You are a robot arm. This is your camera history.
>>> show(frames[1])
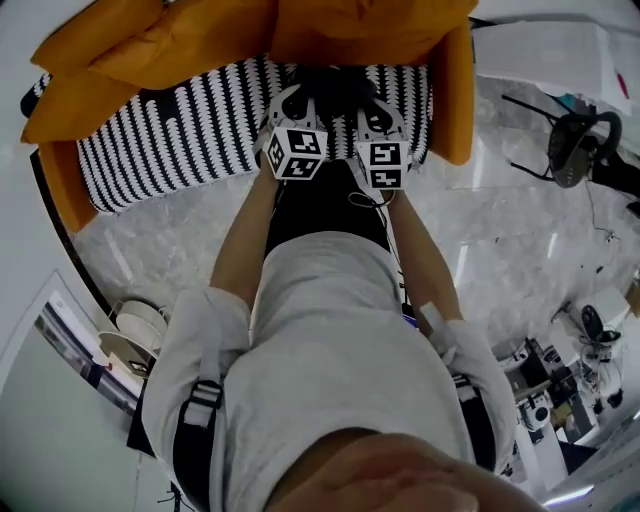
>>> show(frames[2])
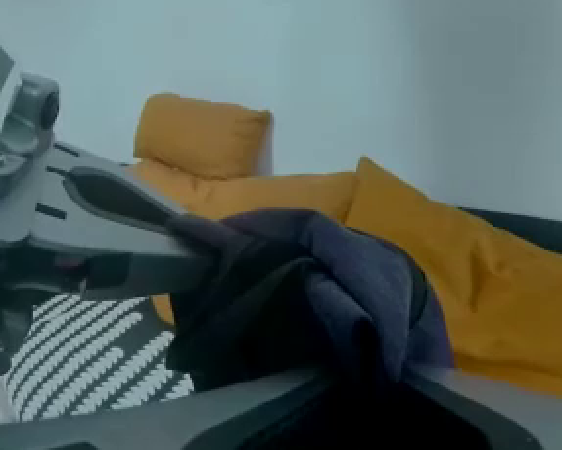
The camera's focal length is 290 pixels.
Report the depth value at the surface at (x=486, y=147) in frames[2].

37.1 centimeters.

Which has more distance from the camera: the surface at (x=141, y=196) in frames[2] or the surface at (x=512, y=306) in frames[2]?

The surface at (x=512, y=306) in frames[2].

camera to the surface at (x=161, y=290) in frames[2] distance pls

15.4 centimeters.

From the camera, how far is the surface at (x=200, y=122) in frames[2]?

62.9 centimeters.

